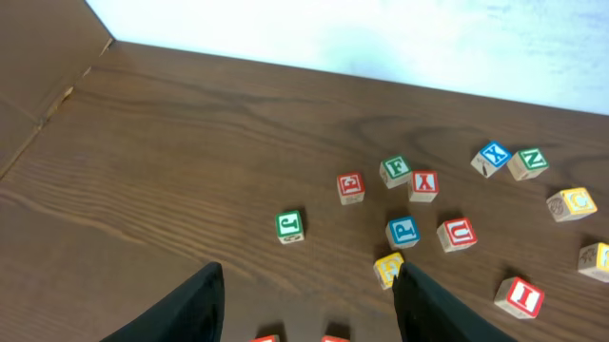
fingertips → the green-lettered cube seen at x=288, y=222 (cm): 28.9
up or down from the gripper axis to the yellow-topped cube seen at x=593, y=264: down
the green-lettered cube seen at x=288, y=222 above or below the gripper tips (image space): above
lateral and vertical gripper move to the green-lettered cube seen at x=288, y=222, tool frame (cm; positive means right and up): [-2.2, -15.3]
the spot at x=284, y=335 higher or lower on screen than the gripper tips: lower
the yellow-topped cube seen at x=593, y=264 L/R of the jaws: right
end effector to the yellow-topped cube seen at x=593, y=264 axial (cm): 18.4
